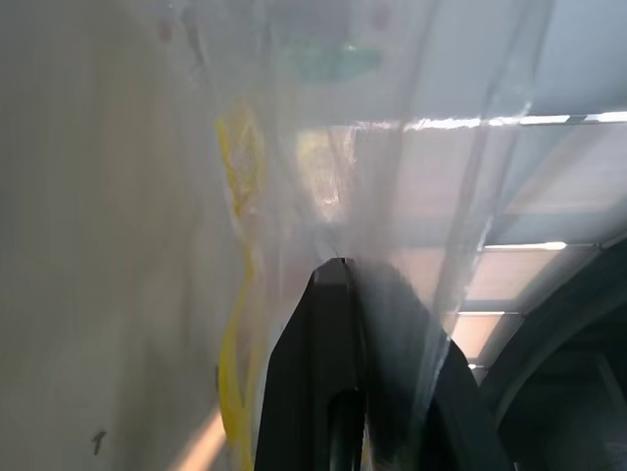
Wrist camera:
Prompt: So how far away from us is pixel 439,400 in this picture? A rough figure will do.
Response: 59 millimetres.

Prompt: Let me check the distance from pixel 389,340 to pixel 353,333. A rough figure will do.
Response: 7 millimetres.

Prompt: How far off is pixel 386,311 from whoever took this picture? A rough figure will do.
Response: 66 millimetres.

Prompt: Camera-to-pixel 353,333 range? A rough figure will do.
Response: 69 millimetres.

